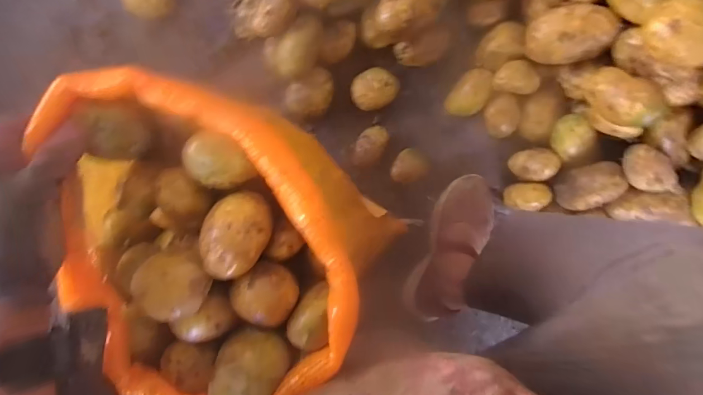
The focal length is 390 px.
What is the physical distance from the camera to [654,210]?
582mm

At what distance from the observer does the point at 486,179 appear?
0.677 meters

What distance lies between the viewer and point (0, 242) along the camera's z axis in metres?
0.266

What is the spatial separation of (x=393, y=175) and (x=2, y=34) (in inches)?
31.77

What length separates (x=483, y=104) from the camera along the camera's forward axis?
0.621 meters

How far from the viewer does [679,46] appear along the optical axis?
43.1 centimetres

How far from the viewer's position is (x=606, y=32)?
1.727 ft

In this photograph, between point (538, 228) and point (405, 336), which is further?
point (405, 336)

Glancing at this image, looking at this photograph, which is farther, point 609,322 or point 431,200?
point 431,200

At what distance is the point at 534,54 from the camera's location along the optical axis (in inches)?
23.10

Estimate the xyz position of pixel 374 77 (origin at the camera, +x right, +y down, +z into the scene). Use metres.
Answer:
(0.036, -0.191, 0.621)

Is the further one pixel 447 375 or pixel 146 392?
pixel 146 392

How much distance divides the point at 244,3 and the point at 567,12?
1.567 feet

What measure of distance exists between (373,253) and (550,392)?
0.295 m

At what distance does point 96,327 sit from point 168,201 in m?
0.123

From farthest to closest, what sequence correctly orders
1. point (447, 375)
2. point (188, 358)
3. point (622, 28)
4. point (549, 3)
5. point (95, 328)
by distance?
point (549, 3), point (622, 28), point (188, 358), point (95, 328), point (447, 375)

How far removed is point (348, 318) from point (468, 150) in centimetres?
44.0

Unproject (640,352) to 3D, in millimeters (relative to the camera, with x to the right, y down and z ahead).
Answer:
(241, 130, 325)

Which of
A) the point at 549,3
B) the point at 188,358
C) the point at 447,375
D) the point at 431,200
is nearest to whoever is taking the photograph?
the point at 447,375

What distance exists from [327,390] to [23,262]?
258 millimetres

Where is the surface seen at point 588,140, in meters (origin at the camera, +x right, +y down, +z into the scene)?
(0.360, -0.086, 0.599)

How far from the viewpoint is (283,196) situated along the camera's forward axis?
0.314 meters

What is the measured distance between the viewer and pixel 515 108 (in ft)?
2.082
